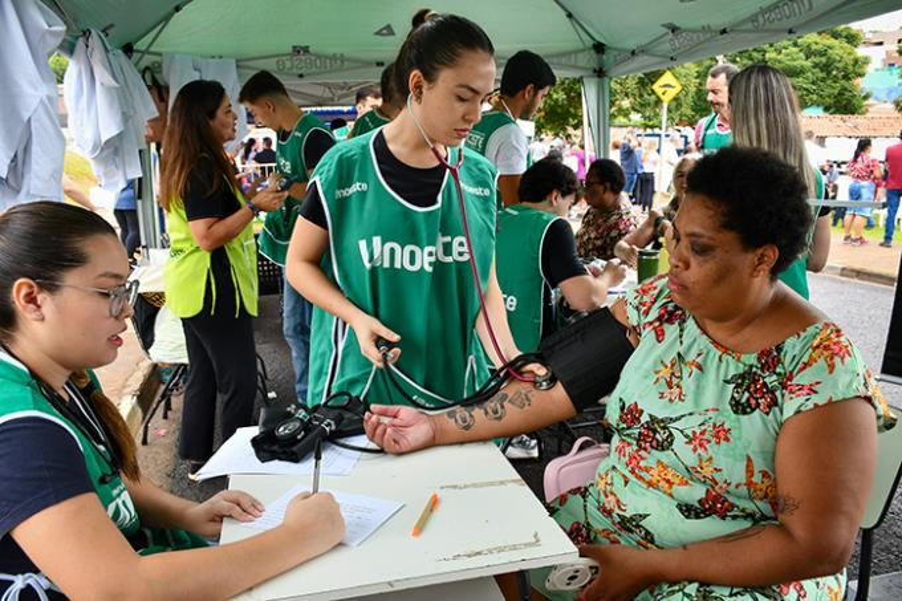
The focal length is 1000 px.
Q1. What depth does the camera see the blood pressure cuff seen at column 588, row 357 at, in m? Use a full sentence.
A1. The camera sees the blood pressure cuff seen at column 588, row 357 at a depth of 1.75 m.

Q2. Give the depth of the woman holding stethoscope seen at column 407, row 235 relative to the camera. Answer in m. Use a full sentence.
A2. Relative to the camera, the woman holding stethoscope seen at column 407, row 235 sits at a depth of 1.78 m.

Q3. Tell me how far into the scene the eyeglasses seen at column 113, row 292 sits, measured from the camera. Answer in m. Use a full sentence.
A3. Seen from the camera, the eyeglasses seen at column 113, row 292 lies at a depth of 1.42 m.

Q4. What's the straight distance from the eyeglasses seen at column 113, row 292 over to the pink handbag seen at column 573, row 467, in m? Use a full sentence.
A4. distance from the eyeglasses seen at column 113, row 292 to the pink handbag seen at column 573, row 467 is roughly 0.89 m

Q5. Work out how far the stethoscope seen at column 466, row 236 is from the camera's viewpoint. Answer in m. Use a full sentence.
A5. The estimated depth of the stethoscope seen at column 466, row 236 from the camera is 1.82 m.

Q6. In this photo, does the pink handbag seen at column 573, row 467 lie less than 3 m from the point the shot was taken from?
A6. yes

Q7. Give me the depth of the surface at column 659, row 336. Answer in m. Use a full sentence.
A7. Seen from the camera, the surface at column 659, row 336 lies at a depth of 1.65 m.

Q8. How far away does the surface at column 563, row 479 sit from the point where this was shot, in m? Use a full sentence.
A8. Seen from the camera, the surface at column 563, row 479 lies at a depth of 1.86 m.

